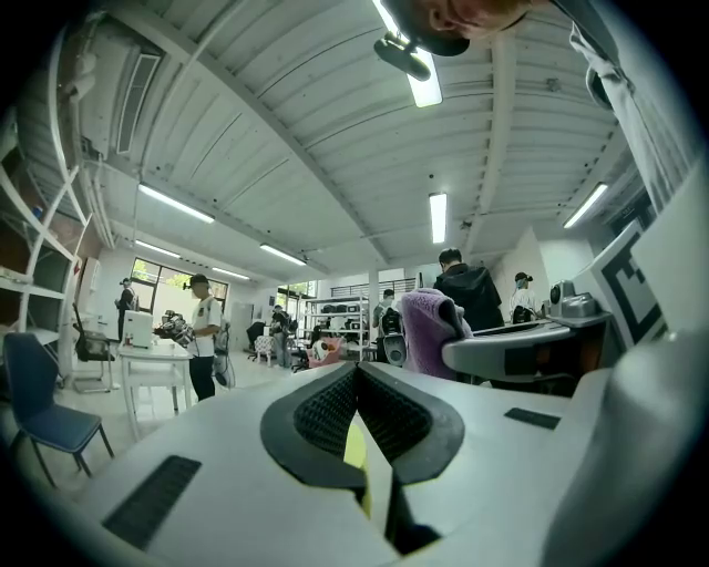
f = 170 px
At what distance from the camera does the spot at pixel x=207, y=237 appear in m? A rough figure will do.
Somewhere near 3.0m.
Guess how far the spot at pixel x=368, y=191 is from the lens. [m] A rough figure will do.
The camera is 2.3m from the spot at pixel x=368, y=191.
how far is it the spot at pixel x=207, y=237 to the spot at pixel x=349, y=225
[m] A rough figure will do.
roughly 3.2m
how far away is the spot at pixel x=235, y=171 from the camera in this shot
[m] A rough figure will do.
I'd say 1.8m.
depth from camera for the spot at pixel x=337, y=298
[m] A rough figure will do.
Roughly 4.7m from the viewpoint.
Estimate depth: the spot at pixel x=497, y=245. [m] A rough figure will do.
That's 3.4m.
